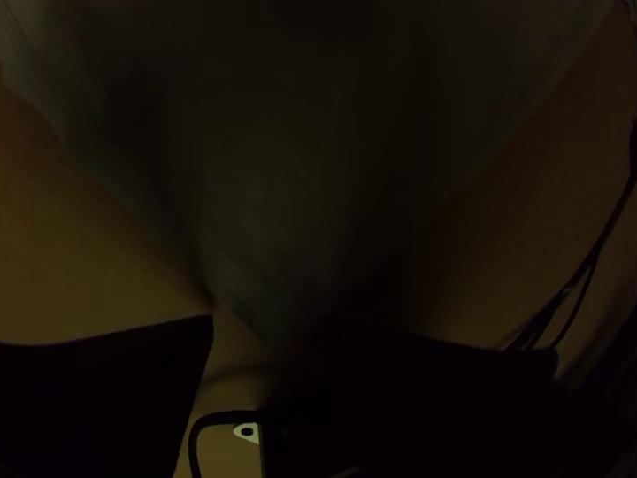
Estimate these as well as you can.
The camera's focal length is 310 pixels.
Query: From where the camera is, is point column 252, row 201 the more distant one compared to point column 387, row 306?
Result: no
Query: From where the camera is, is point column 184, row 141 the more distant one compared to point column 244, row 295?
Result: no
Query: Please verify whether the lens is less than 9 inches from point column 227, row 300.
Result: yes
Query: Give the depth of point column 21, row 252 relative to the camera. Round it.
Result: about 3 inches
Query: Report the depth value at point column 141, row 236. Round it.
Result: about 4 inches
